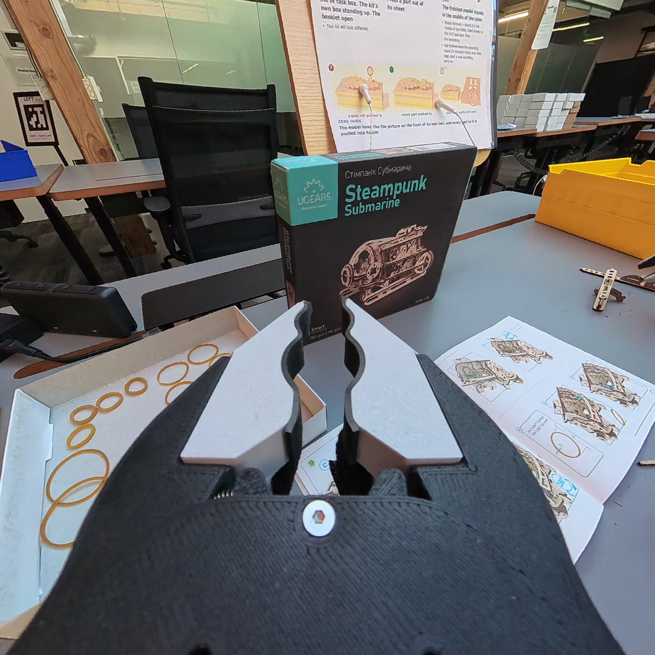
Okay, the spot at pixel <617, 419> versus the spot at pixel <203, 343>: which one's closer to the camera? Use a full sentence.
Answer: Of the spot at pixel <617, 419> and the spot at pixel <203, 343>, the camera is closer to the spot at pixel <617, 419>.
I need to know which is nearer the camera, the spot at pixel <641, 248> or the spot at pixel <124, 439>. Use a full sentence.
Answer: Depth-wise, of the spot at pixel <641, 248> and the spot at pixel <124, 439>, the nearer is the spot at pixel <124, 439>.
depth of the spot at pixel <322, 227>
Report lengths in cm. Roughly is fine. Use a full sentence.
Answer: In camera coordinates, the spot at pixel <322, 227> has a depth of 23 cm.
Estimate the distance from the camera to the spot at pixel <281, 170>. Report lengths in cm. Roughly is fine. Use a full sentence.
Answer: From the lens, the spot at pixel <281, 170> is about 19 cm away.
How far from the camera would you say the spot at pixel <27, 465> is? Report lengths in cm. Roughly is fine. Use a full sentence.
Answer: The spot at pixel <27, 465> is at a depth of 19 cm.
